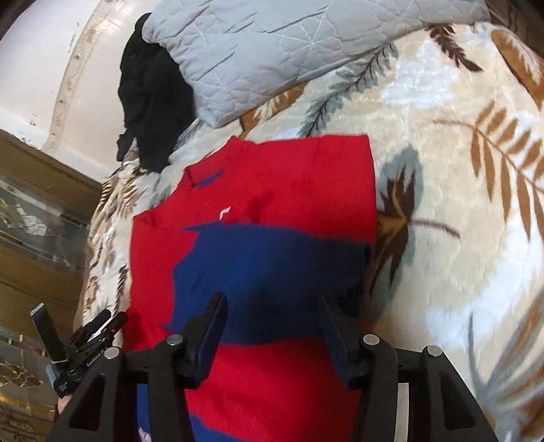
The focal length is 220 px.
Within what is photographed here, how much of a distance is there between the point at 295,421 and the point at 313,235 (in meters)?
0.144

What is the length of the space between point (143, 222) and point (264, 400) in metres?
0.339

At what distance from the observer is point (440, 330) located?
0.323 ft

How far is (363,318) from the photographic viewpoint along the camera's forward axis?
13.7 centimetres

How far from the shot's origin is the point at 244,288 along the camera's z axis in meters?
0.173

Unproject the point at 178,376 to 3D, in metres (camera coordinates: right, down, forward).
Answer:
(-0.033, 0.053, 0.059)

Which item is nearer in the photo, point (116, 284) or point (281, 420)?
point (281, 420)

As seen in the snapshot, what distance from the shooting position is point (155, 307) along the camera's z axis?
25.6 centimetres

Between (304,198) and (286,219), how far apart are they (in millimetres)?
24

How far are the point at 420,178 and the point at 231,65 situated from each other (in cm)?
27.4

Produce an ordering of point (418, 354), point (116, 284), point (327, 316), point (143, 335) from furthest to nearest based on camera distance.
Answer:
point (116, 284)
point (143, 335)
point (327, 316)
point (418, 354)

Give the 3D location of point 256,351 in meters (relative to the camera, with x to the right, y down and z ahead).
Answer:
(-0.013, 0.105, 0.158)

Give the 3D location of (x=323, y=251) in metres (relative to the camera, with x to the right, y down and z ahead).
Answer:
(0.036, 0.021, 0.152)

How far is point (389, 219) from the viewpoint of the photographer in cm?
15.5

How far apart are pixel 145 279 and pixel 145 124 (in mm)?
374

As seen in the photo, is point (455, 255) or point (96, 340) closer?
point (455, 255)

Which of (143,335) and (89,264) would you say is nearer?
(143,335)

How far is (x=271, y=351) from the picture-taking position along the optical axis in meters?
0.150

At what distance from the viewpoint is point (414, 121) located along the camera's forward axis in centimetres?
16.0

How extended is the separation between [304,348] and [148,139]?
0.549 metres

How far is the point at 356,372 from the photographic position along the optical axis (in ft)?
0.201

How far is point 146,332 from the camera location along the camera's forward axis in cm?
25.7

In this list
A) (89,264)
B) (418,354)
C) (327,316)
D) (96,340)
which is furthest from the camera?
(89,264)
